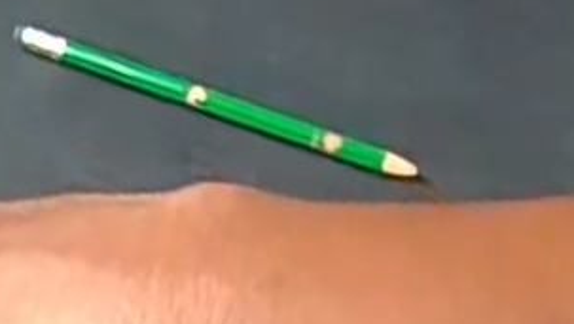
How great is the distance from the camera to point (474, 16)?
505mm

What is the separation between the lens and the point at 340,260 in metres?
0.26

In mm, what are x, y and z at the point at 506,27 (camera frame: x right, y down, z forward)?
(75, -46, 503)

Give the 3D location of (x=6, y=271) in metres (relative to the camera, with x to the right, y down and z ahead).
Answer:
(-0.049, 0.019, 0.257)

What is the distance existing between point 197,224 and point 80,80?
0.23 m

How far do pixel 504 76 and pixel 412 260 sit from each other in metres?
0.24

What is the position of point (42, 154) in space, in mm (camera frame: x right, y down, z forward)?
(-77, -2, 459)

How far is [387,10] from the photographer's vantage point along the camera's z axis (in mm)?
506

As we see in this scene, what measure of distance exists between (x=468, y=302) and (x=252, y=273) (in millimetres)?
37

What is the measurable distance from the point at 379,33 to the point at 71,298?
271mm

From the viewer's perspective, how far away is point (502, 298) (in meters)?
0.26

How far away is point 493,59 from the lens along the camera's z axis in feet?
1.62

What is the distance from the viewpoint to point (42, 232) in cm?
26.4

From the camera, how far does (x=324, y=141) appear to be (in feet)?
1.52

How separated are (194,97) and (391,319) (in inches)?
9.18

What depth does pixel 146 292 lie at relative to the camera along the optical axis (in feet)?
0.81

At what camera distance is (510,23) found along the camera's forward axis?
504mm
